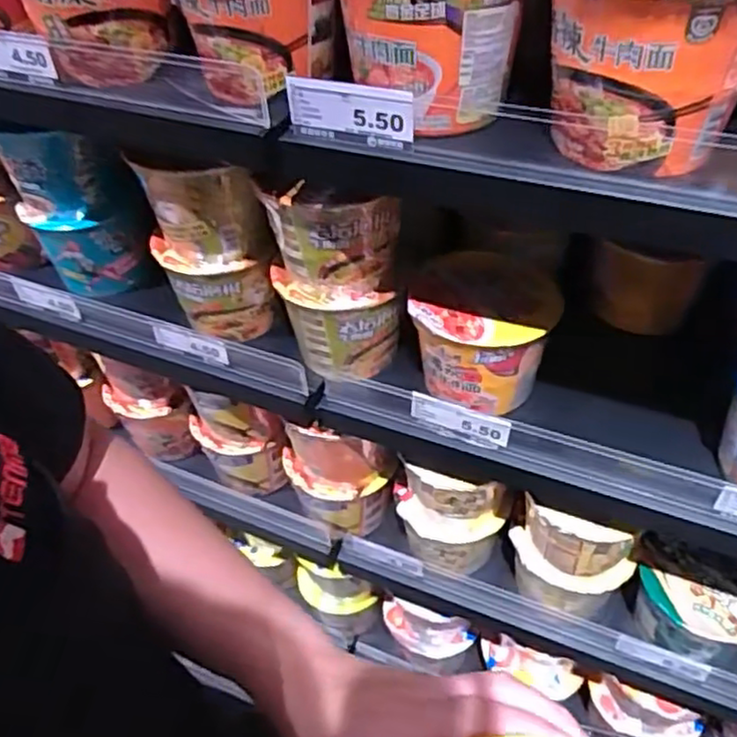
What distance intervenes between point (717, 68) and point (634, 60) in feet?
0.144

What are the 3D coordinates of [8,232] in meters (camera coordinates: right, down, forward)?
(-0.410, -0.155, 0.766)

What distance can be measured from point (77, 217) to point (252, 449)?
12.79 inches

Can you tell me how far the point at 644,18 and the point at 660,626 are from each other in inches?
22.59

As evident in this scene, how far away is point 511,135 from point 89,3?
1.064ft

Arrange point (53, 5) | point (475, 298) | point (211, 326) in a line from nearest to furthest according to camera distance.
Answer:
point (53, 5) → point (475, 298) → point (211, 326)

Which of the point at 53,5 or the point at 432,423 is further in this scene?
the point at 432,423

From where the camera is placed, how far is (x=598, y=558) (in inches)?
24.84

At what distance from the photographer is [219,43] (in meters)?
0.475

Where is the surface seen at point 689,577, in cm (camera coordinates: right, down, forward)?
(32.6, 21.1, 68.1)

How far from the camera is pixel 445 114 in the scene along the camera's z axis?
1.446ft

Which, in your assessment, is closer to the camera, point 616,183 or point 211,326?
point 616,183

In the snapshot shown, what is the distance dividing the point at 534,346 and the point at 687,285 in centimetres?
18.6

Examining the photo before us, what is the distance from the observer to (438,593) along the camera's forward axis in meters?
0.789

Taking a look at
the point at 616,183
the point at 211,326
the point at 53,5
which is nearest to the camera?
the point at 616,183

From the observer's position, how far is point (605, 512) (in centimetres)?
59.6

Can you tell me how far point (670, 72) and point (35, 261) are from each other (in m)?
0.720

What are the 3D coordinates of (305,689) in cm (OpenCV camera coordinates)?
(-3.3, 17.0, 36.4)

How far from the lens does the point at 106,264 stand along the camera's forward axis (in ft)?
2.430

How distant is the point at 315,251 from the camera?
1.838 ft

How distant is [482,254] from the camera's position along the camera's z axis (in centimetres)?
63.2

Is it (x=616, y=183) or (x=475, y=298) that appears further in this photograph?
(x=475, y=298)

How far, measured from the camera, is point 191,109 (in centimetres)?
50.0
